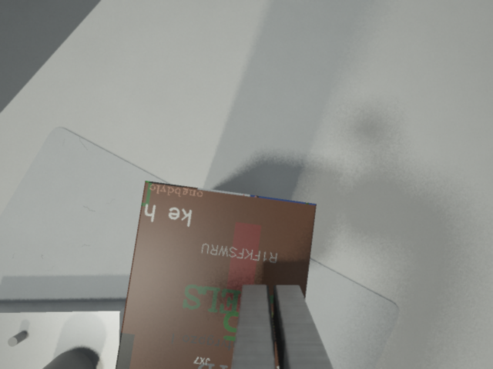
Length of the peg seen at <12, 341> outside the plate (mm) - 13 millimeters
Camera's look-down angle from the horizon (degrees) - 85°
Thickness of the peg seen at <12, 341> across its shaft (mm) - 8 millimeters
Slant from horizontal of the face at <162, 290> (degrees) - 0°
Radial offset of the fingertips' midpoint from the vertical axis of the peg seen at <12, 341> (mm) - 229 millimeters
